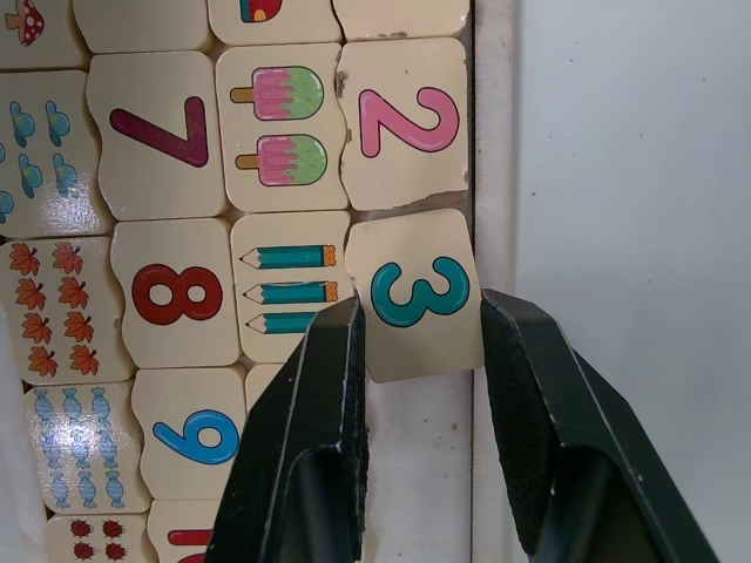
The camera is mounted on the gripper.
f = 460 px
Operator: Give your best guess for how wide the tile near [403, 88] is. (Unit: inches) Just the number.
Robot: 1.0
